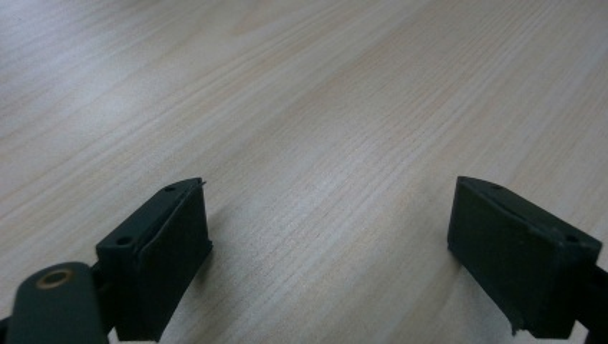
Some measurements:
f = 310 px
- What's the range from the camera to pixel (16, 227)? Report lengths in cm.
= 10.5
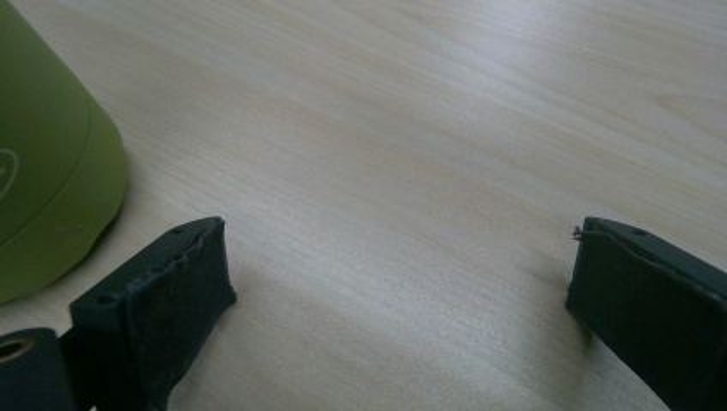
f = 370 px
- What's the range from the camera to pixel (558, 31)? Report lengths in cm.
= 14.7
